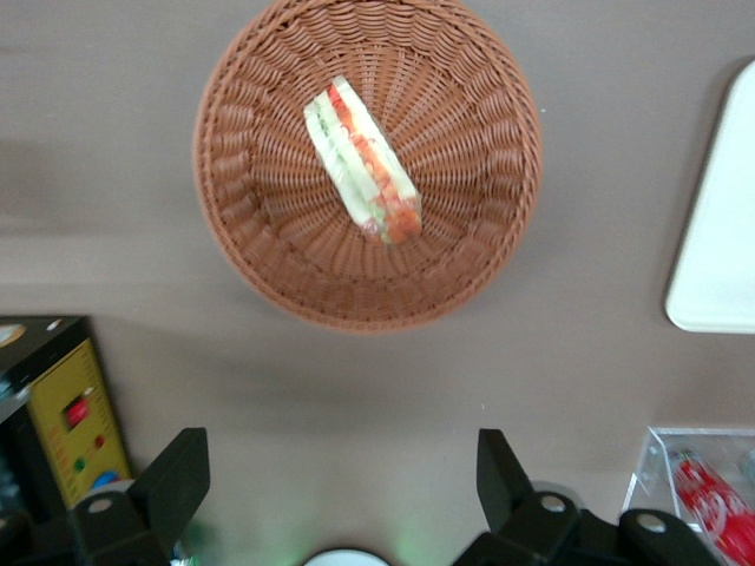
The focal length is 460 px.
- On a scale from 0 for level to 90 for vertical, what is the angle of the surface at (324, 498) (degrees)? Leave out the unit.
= 0
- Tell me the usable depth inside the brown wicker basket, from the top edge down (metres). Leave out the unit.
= 0.05
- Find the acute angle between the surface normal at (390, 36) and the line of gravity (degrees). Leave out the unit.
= 50
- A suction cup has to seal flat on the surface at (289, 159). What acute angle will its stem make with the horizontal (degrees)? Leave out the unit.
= 88
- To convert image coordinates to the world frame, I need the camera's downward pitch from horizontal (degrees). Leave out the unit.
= 68
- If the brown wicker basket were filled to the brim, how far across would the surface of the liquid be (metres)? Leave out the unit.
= 0.27
